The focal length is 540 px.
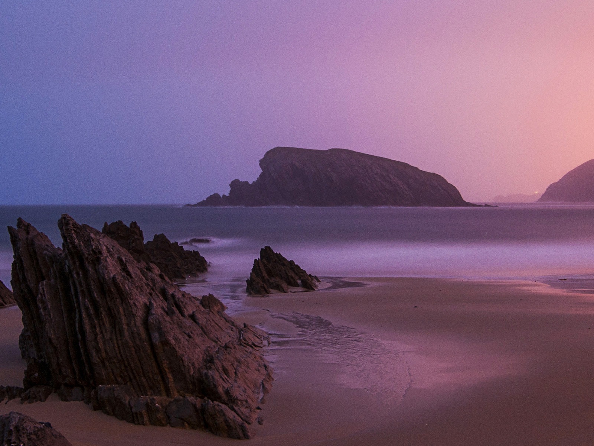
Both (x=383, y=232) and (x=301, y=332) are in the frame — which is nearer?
(x=301, y=332)

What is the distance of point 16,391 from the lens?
22.1 feet

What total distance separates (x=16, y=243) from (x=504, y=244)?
43.6 meters

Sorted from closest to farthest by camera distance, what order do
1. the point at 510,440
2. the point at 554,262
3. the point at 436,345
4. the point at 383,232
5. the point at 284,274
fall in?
the point at 510,440
the point at 436,345
the point at 284,274
the point at 554,262
the point at 383,232

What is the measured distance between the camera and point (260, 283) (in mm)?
17406

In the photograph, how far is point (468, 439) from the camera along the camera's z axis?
5590 mm

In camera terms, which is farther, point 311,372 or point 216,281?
point 216,281

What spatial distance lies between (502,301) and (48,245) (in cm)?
1136

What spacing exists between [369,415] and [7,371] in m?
5.21

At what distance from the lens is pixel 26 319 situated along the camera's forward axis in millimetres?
7344

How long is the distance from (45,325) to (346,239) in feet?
150

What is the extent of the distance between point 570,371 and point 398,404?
283 centimetres

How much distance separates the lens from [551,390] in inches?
272

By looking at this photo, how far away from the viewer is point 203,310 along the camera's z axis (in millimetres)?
8438

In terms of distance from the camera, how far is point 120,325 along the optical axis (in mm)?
6348

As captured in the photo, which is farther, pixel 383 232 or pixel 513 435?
pixel 383 232

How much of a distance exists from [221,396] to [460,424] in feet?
8.77

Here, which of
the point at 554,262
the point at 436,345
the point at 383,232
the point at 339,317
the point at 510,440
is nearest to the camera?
the point at 510,440

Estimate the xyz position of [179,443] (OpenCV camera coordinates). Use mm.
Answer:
(-1185, 2225, 5453)

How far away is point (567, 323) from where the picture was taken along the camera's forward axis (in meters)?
11.0

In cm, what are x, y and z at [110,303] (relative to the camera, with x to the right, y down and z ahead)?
(-223, 96, 646)

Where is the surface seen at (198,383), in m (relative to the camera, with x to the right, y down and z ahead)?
(-1.13, 1.83, 6.16)

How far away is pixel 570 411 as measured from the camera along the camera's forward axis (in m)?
6.20
